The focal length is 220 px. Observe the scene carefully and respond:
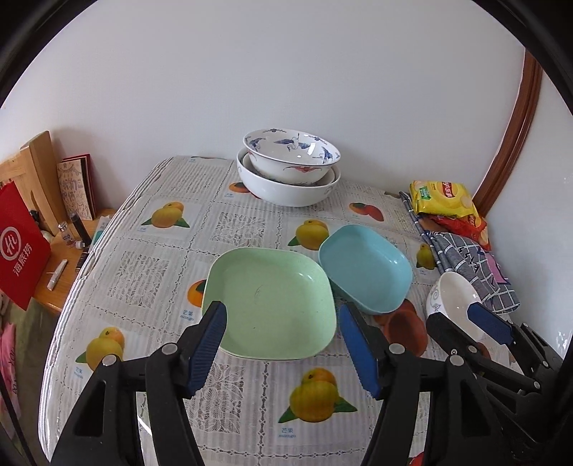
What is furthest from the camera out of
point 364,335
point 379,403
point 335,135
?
point 335,135

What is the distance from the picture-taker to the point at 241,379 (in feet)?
0.653

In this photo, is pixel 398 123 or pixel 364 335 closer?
pixel 364 335

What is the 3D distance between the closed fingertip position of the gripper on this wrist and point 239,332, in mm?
121

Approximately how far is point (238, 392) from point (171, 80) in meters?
0.595

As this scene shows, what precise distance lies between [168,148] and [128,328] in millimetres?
450

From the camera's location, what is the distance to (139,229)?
0.993ft

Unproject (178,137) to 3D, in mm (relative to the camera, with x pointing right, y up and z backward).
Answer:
(-255, 275, -445)

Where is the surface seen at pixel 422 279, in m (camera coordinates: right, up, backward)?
(0.251, -0.053, -0.339)

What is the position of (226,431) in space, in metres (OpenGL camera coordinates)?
(-0.055, -0.178, -0.156)

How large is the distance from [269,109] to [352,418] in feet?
1.827

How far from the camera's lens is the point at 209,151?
47.8 centimetres

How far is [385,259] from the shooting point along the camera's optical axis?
341 mm

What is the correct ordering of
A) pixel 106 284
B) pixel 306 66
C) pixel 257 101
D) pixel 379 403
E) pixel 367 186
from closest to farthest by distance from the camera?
1. pixel 379 403
2. pixel 106 284
3. pixel 306 66
4. pixel 257 101
5. pixel 367 186

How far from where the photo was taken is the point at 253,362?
0.214 metres

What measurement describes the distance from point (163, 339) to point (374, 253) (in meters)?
0.333

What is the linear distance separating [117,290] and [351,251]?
351mm

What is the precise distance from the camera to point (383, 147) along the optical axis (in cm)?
46.8

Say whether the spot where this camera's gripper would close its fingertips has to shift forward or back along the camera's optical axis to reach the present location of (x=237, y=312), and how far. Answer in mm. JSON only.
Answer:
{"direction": "forward", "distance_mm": 112}

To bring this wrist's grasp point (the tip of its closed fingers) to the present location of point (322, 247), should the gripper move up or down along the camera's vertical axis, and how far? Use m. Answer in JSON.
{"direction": "up", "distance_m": 0.038}

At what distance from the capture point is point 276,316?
0.813 ft

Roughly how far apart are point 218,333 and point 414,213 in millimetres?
531

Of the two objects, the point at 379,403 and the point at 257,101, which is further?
the point at 257,101

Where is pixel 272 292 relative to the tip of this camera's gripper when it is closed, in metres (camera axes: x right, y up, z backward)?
(-0.013, -0.018, -0.136)

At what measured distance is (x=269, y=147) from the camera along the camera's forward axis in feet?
1.405

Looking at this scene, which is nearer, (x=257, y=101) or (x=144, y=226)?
(x=144, y=226)

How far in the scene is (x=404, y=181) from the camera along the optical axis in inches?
20.80
